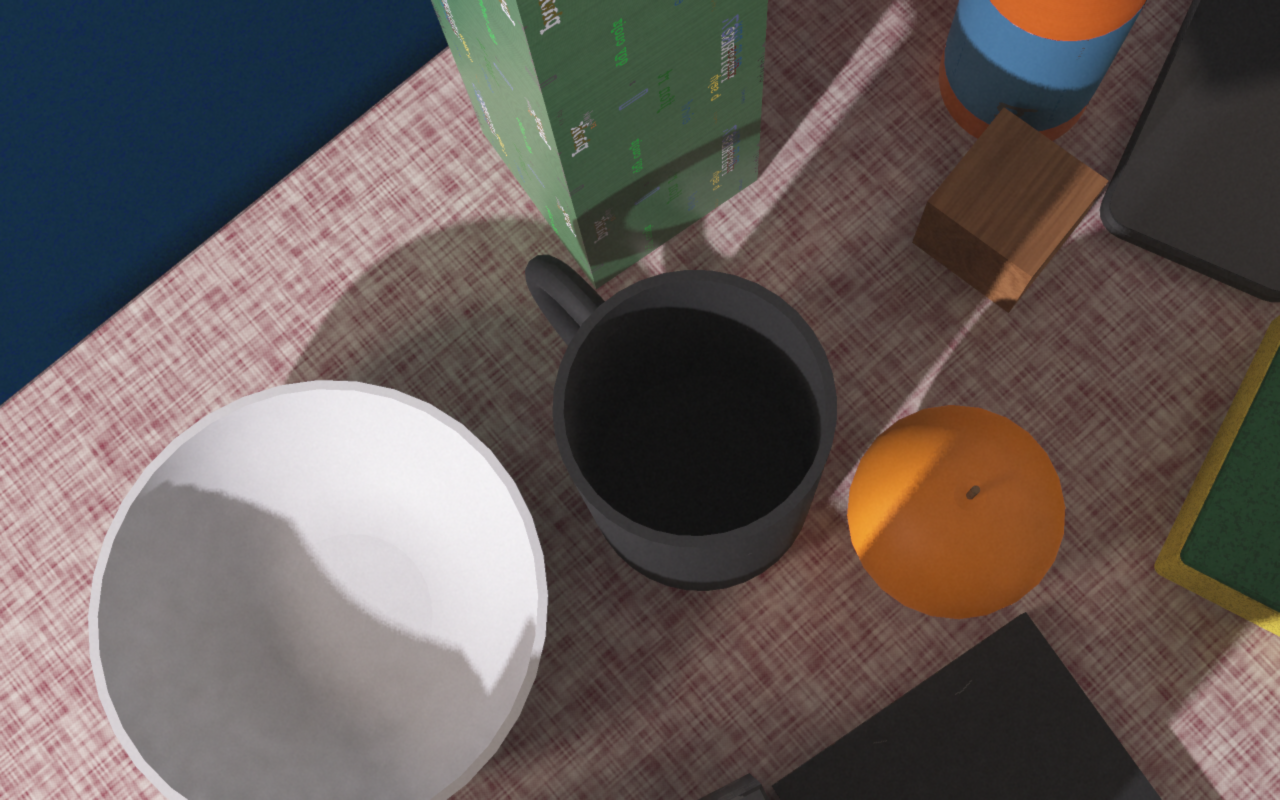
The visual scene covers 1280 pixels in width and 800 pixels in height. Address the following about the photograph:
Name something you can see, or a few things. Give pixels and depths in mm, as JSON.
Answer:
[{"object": "mug", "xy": [689, 418], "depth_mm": 516}]

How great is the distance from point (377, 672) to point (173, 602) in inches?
2.76

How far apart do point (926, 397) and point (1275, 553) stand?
0.120m

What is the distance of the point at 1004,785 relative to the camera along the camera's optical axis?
0.478 metres

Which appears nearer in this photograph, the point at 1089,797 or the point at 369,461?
the point at 1089,797

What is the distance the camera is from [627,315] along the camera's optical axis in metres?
0.427

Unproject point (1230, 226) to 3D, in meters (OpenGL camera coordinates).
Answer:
(0.200, 0.059, -0.516)

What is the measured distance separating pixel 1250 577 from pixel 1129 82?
7.18 inches

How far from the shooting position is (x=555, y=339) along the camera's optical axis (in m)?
0.529

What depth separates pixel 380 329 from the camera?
53.3 cm

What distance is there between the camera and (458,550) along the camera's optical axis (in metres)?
0.507

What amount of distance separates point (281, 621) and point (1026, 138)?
29.1cm

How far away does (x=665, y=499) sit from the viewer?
0.510 m

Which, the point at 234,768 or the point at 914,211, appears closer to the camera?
the point at 234,768

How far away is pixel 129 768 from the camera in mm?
504

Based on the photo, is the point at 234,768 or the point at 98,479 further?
the point at 98,479

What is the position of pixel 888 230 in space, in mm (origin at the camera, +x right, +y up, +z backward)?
(86, 59, -531)

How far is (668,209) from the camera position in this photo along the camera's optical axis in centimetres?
50.5
